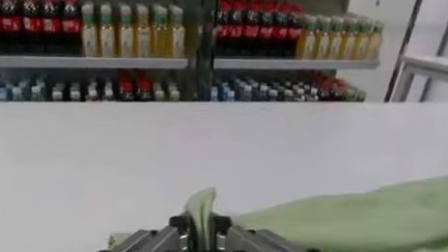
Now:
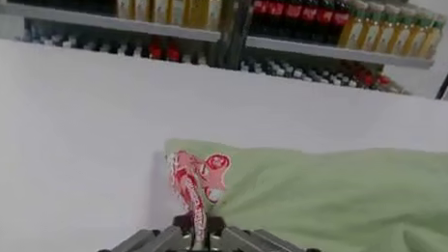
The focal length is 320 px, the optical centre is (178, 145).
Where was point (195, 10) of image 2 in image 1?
[160, 40]
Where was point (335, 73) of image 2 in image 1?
[296, 82]
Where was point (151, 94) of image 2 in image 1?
[161, 140]
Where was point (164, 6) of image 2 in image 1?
[130, 40]
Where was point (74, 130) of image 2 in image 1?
[107, 192]
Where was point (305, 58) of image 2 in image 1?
[268, 72]
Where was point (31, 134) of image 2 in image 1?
[68, 204]
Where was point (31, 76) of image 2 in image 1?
[40, 139]
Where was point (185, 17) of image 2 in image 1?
[152, 49]
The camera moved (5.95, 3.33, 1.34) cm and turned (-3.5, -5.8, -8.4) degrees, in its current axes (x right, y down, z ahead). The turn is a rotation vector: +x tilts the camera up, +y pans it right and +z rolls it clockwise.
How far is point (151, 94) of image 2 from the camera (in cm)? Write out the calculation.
In image 1: (161, 140)
Lens distortion: small
Corrected for the turn = (161, 140) rotated by (3.5, 5.8, 8.4) degrees = (196, 120)
Disparity in x = 196 - 151 = 45 px
Pixels from centre = 196 - 178 = 18 px
Depth = (focal length · move right - pixels from centre · move ahead) / disparity = (320 · 5.95 - 18 · 1.34) / 45 = (1904 - 24.12) / 45 = 1879.88 / 45 = 41.8 cm
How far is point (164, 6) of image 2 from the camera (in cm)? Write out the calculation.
In image 1: (130, 40)
Lens distortion: small
Corrected for the turn = (130, 40) rotated by (3.5, 5.8, 8.4) degrees = (179, 15)
Disparity in x = 179 - 164 = 15 px
Pixels from centre = 179 - 178 = 1 px
Depth = (focal length · move right - pixels from centre · move ahead) / disparity = (320 · 5.95 - 1 · 1.34) / 15 = (1904 - 1.34) / 15 = 1902.66 / 15 = 126.8 cm
